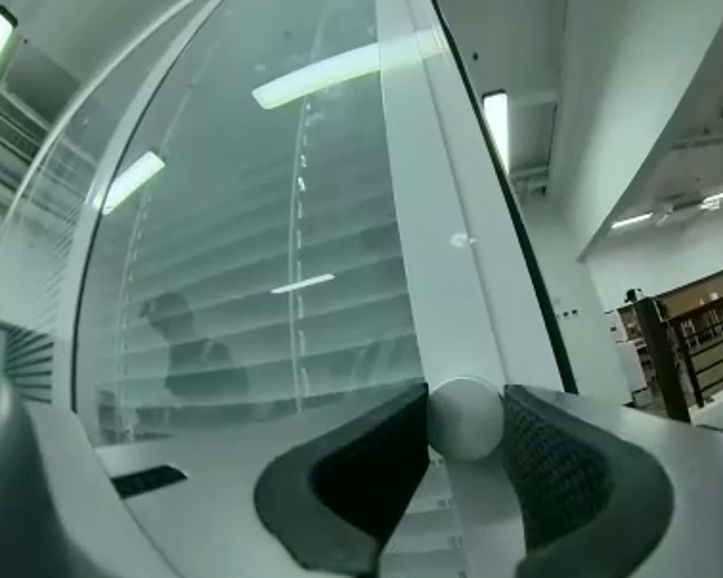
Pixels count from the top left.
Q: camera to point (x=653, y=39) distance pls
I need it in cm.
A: It's about 63.2 cm away.
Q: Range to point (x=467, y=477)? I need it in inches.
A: Close to 4.2 in.
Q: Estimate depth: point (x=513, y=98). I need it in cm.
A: I'd say 205.9 cm.
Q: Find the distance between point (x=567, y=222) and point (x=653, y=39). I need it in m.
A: Best guess: 2.444 m.
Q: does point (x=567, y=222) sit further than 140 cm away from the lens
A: Yes
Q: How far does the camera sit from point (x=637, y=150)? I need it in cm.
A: 115.4 cm.
